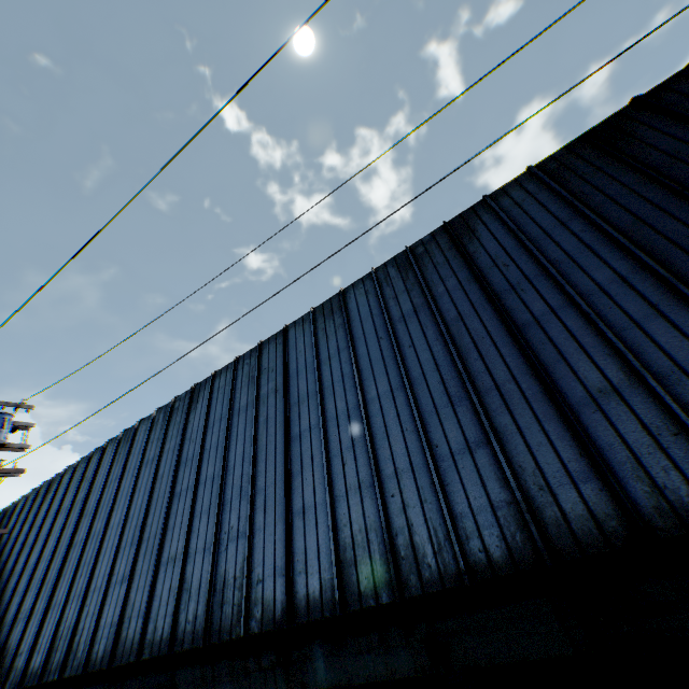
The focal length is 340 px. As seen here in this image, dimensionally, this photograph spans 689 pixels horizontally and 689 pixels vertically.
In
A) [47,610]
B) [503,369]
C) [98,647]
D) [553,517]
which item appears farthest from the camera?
[47,610]

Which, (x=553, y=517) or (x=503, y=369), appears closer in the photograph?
(x=553, y=517)

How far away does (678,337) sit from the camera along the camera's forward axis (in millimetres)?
6270

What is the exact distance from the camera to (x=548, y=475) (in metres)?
6.38

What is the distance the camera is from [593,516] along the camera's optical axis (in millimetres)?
5730

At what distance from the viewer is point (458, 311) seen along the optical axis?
31.0 feet

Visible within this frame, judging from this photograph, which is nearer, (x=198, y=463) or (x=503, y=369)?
(x=503, y=369)

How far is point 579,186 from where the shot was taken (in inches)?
361

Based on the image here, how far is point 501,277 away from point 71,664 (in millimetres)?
18382

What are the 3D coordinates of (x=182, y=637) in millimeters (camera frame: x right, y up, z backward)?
(-4417, -7997, -9391)

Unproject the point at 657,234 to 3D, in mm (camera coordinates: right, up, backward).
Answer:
(6716, 2370, -7398)

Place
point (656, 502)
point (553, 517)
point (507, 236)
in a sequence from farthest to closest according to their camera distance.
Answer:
point (507, 236)
point (553, 517)
point (656, 502)

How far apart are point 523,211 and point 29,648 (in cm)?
2366

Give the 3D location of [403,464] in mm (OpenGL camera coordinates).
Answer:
(1390, -2845, -8164)

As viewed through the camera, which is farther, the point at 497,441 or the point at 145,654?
the point at 145,654

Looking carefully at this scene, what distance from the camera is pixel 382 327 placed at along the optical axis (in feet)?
35.6

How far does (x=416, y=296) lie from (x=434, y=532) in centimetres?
647

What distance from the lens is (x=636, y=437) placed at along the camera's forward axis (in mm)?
5910

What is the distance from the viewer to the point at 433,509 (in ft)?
23.8

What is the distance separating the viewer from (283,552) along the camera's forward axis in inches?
349

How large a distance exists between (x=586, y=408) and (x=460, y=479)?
279 centimetres

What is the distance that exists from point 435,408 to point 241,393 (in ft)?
26.9

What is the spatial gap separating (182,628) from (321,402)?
7246 mm
